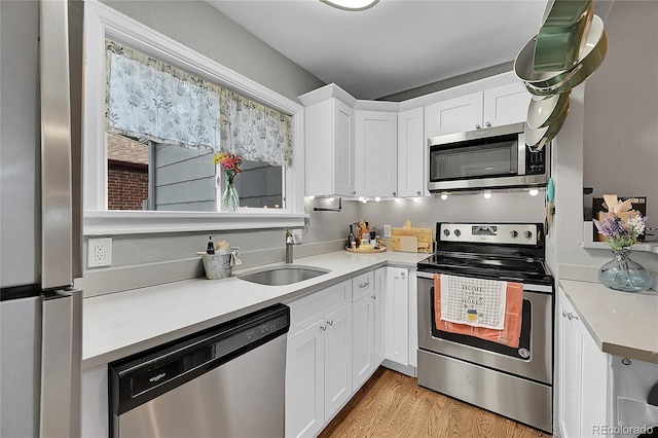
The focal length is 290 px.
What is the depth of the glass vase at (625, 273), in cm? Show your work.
Edge pixels: (598, 276), (652, 276)
Real size ≈ 24.8 cm
Size in pixels = 652 - 598 = 54 px
Depth = focal length · real size / size in pixels = 290 · 24.8 / 54 = 133.2 cm
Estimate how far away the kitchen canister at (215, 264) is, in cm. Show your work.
Edge pixels: (202, 266), (232, 266)
Real size ≈ 17.3 cm
Size in pixels = 232 - 202 = 30 px
Depth = focal length · real size / size in pixels = 290 · 17.3 / 30 = 167.2 cm
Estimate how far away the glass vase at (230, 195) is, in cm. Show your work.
Edge pixels: (227, 179), (227, 211)
Real size ≈ 21.5 cm
Size in pixels = 211 - 179 = 32 px
Depth = focal length · real size / size in pixels = 290 · 21.5 / 32 = 194.8 cm
